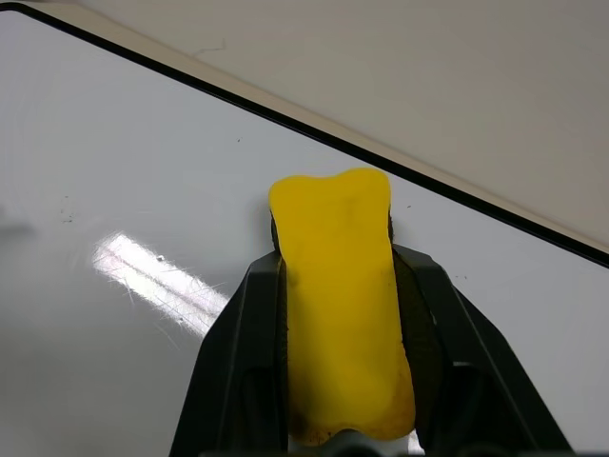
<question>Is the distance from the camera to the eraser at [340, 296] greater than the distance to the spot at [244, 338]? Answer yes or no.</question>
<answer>yes</answer>
